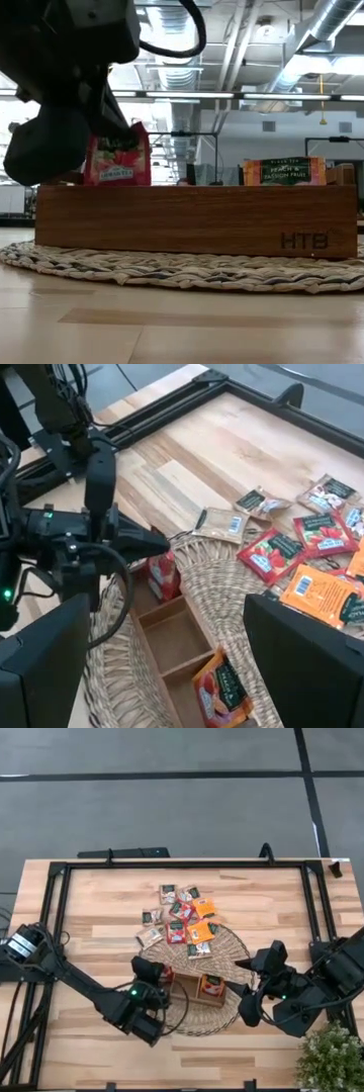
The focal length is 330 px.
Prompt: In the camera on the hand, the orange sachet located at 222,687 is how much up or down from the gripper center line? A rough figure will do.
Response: Down: 7 inches.

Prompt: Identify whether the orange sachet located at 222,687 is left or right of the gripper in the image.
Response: Right.

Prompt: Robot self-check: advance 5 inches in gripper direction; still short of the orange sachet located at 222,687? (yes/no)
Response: Yes.

